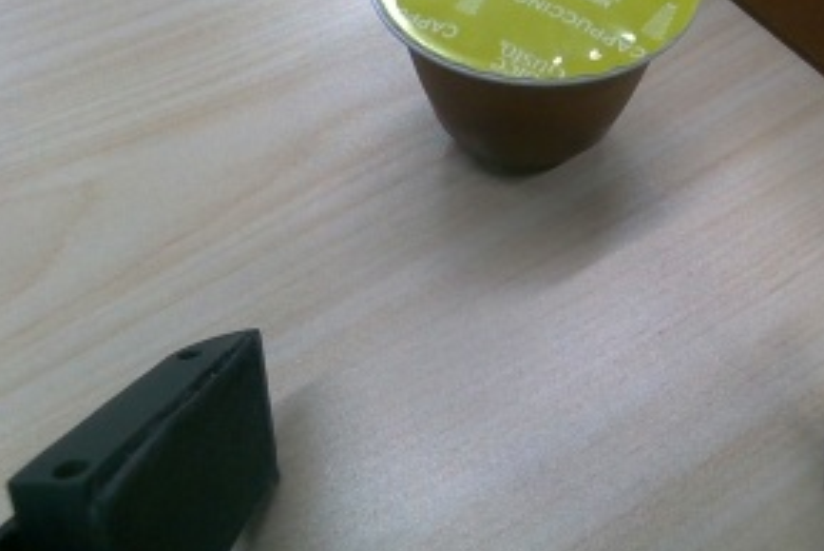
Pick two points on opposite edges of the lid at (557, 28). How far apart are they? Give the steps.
True size ≈ 4.8 cm
Edge pixels: (389, 28), (685, 28)
Size in pixels = 685 - 389 = 296 px
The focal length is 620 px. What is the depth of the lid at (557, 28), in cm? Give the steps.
Depth = focal length · true size / size in pixels = 620 · 4.8 / 296 = 10.1 cm
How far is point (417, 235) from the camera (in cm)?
12.5
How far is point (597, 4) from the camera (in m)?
0.103
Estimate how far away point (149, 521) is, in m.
0.061
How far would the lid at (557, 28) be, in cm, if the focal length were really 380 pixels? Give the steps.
Depth = focal length · true size / size in pixels = 380 · 4.8 / 296 = 6.2 cm
